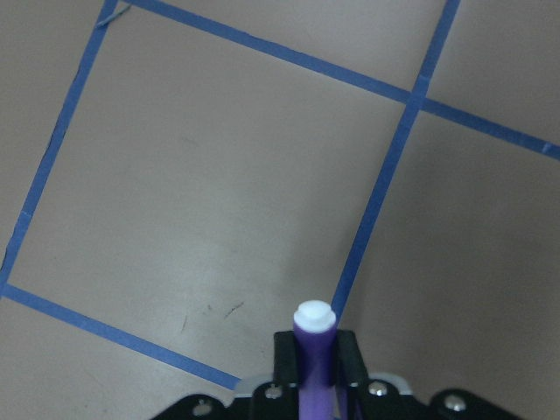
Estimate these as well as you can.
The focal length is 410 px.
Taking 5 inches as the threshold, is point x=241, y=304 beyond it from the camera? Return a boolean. true
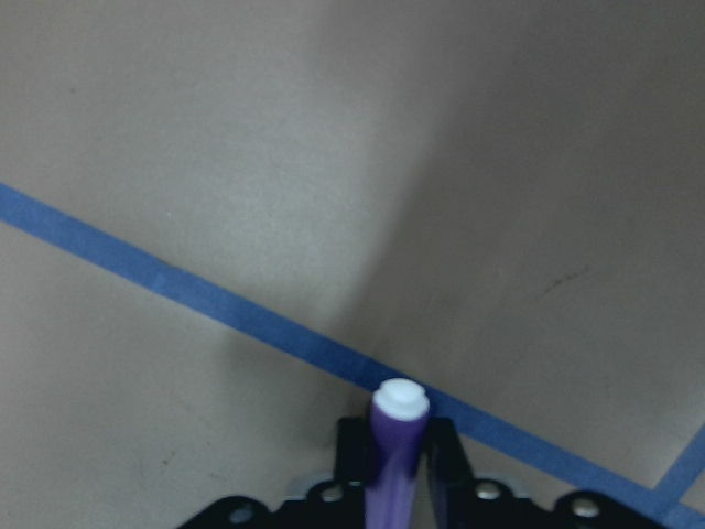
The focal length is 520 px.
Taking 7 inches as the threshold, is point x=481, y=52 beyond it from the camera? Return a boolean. false
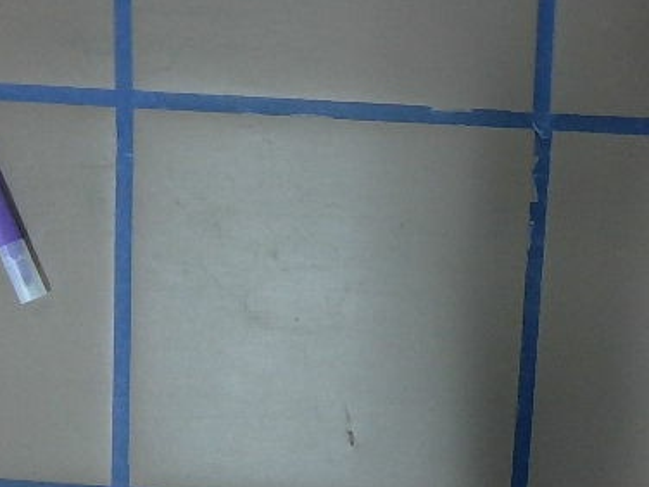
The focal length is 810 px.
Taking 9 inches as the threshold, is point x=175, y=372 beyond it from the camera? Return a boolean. true
